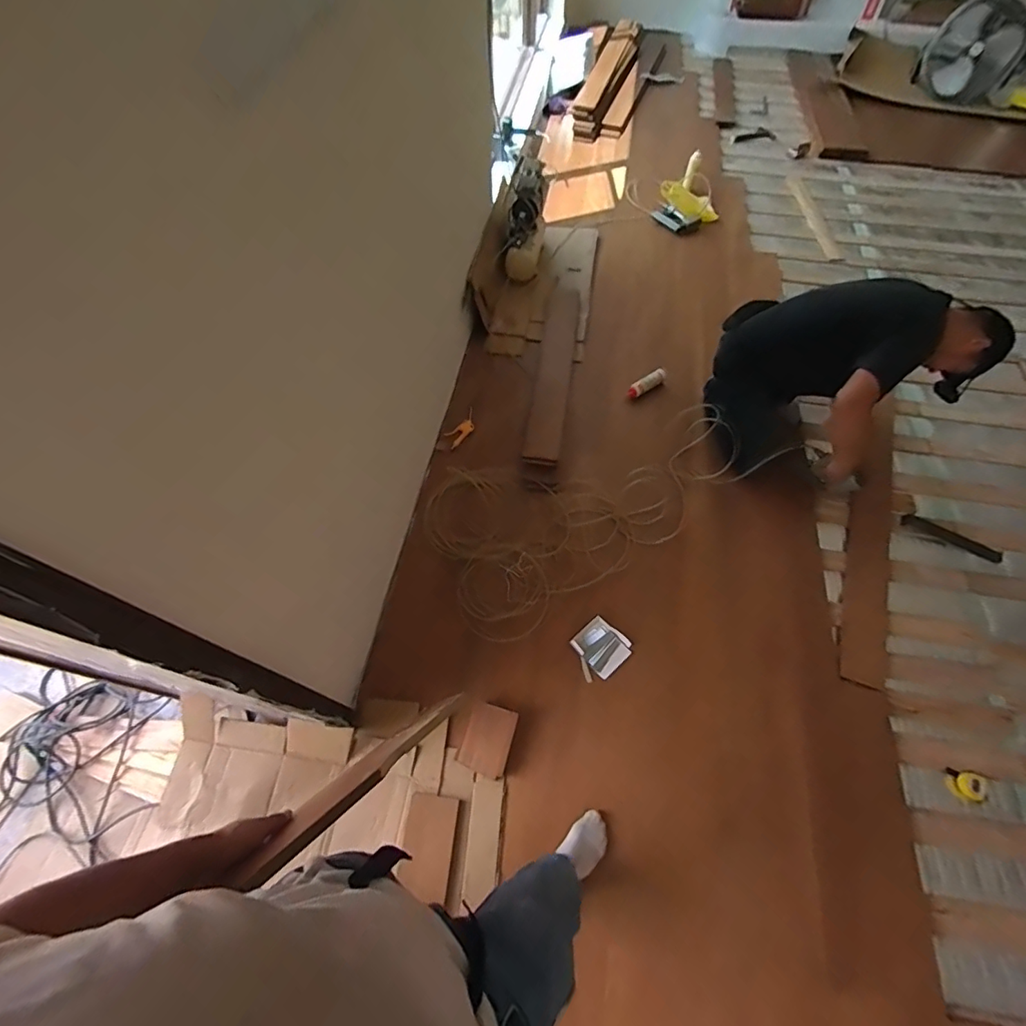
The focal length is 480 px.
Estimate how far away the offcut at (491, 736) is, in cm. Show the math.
Opposite edges: (497, 706), (476, 774)
True size parallel to the image plane ~ 20.4 cm
Size in the image = sqrt((497 - 476)**2 + (774 - 706)**2) = 71 px
Distance from the camera = focal length * true size / size in the image = 480 * 20.4 / 71 = 137.9 cm
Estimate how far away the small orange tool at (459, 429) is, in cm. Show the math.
Opposite edges: (472, 411), (445, 439)
True size parallel to the image plane ~ 15.4 cm
Size in the image = sqrt((472 - 445)**2 + (439 - 411)**2) = 39 px
Distance from the camera = focal length * true size / size in the image = 480 * 15.4 / 39 = 189.5 cm
